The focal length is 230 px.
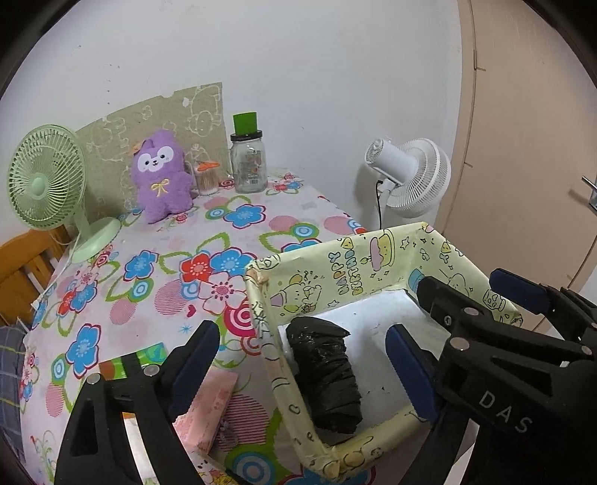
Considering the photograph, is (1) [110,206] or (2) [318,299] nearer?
(2) [318,299]

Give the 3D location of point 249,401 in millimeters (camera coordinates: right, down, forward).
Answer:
(-48, 130, 180)

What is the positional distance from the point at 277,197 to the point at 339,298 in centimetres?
32.3

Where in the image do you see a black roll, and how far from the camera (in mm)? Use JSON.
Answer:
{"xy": [328, 377], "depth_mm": 163}

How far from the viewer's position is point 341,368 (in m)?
0.169

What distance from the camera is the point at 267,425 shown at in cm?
16.2

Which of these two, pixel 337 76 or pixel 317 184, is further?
pixel 317 184

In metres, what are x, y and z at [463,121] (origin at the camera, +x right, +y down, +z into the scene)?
(0.760, -0.650, 0.722)

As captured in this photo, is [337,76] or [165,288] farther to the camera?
[337,76]

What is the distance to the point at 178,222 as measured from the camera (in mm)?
424

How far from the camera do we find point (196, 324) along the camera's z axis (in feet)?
0.800

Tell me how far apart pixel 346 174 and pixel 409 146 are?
9.99 inches

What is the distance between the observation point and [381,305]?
25.1 centimetres

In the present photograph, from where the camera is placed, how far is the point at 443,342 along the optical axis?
0.206m

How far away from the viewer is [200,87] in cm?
41.0

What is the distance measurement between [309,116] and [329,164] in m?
0.181

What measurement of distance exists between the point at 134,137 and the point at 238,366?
0.580 meters

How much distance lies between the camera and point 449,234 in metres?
1.077
